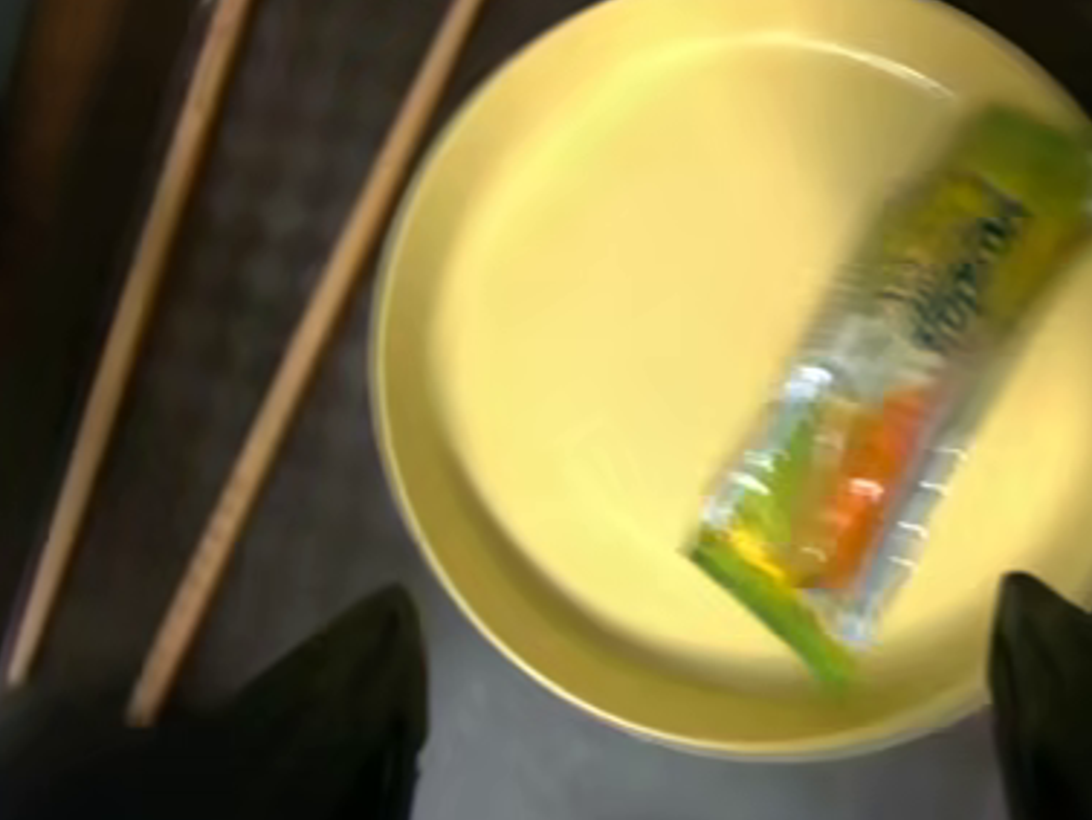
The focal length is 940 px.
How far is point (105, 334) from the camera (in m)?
0.269
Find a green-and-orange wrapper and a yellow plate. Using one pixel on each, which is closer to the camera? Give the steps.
Green-and-orange wrapper: pixel (908, 398), depth ≈ 21.7 cm
Yellow plate: pixel (615, 268), depth ≈ 24.6 cm
Depths: 21.7 < 24.6
Closer to the camera: green-and-orange wrapper
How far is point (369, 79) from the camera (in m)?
0.264
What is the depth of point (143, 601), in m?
0.260
